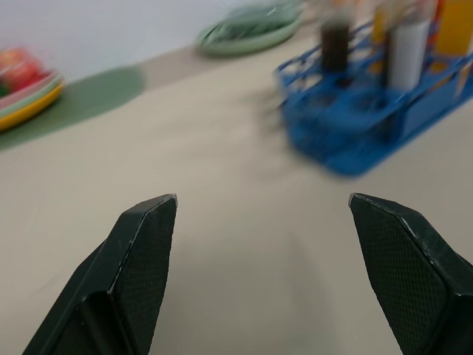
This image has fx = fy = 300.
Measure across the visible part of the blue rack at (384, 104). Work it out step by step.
Physical size ≈ 9.6 cm
Edge pixels: (352, 41), (404, 143)
Size in the image = √((404 - 352)² + (143 - 41)²) = 114 px
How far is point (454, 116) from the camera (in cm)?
24.5
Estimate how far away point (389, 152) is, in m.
0.220
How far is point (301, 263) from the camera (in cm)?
15.5
